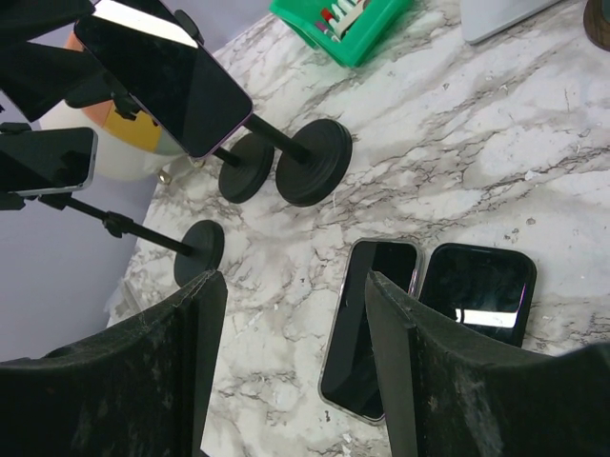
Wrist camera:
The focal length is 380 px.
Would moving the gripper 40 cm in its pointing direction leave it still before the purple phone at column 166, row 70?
No.

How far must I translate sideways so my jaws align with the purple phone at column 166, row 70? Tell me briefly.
10.9 cm to the left, roughly.

